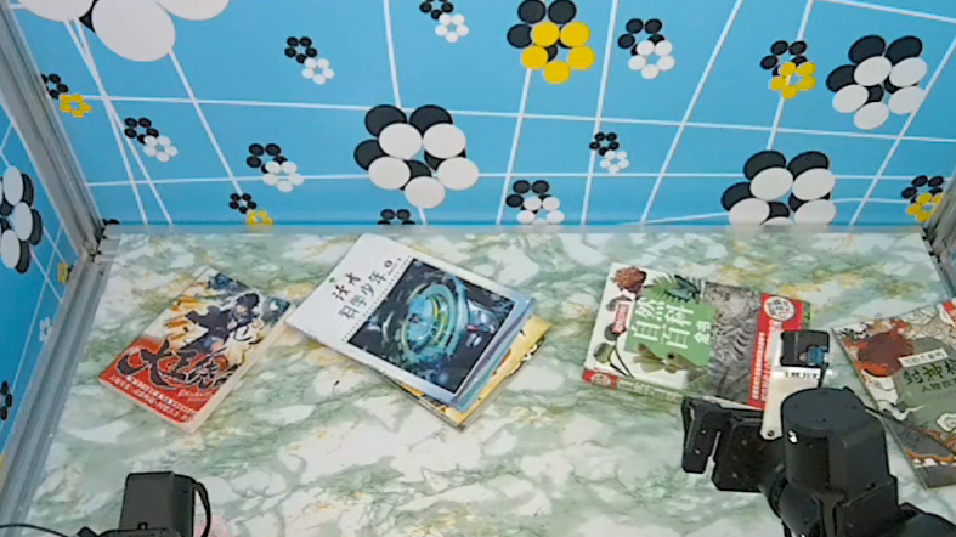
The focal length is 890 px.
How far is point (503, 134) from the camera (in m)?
1.15
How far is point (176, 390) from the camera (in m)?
1.04
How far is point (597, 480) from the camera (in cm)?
98.8
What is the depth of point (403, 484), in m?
0.99
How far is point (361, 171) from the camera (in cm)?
119.3
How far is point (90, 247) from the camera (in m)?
1.25
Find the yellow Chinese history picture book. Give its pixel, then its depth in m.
(458, 414), 1.028 m
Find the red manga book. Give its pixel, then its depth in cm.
(199, 346), 108.5 cm
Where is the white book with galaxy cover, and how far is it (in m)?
(439, 329), 1.101 m
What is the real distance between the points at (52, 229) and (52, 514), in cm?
41.6
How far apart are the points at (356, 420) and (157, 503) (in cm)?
35.3
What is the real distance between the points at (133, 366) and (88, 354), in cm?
7.4
